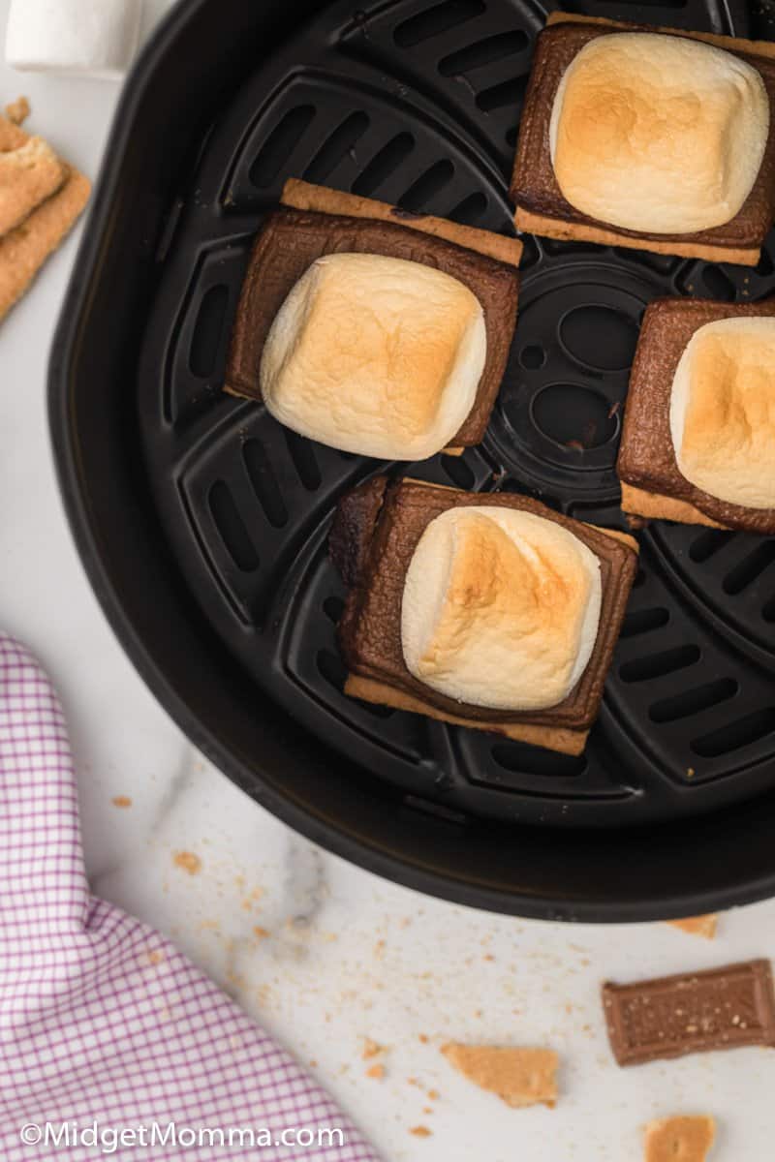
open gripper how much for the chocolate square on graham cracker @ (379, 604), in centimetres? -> 5.5 centimetres
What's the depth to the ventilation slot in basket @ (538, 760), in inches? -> I'd say 15.0 inches.
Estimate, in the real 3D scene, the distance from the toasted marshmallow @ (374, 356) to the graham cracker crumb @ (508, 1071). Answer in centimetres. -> Somewhere around 17.1 centimetres.
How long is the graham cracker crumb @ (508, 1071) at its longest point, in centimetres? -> About 2.8 centimetres.
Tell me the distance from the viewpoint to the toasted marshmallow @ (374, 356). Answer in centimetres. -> I'd estimate 35.7 centimetres.
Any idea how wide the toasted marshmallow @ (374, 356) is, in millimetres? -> I'd say 48 millimetres.
